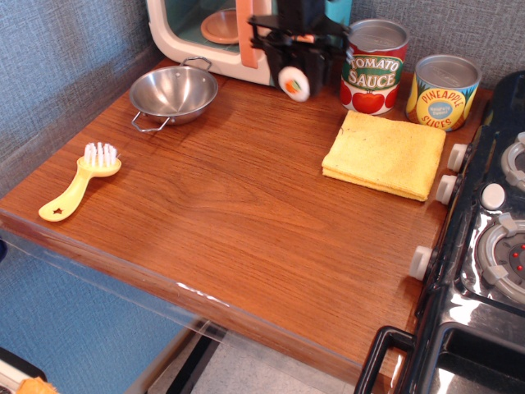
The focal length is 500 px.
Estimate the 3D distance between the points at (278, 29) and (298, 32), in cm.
2.1
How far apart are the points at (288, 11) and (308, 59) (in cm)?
4.6
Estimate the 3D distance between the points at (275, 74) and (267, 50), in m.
0.026
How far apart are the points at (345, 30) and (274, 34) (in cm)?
7.0
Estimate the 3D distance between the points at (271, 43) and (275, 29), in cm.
1.5
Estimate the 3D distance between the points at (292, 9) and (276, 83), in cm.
8.1
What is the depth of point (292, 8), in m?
0.428
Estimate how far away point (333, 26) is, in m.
0.439
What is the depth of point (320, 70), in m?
0.454
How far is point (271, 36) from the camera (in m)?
0.467
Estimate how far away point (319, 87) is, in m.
0.471
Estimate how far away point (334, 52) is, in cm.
44.5
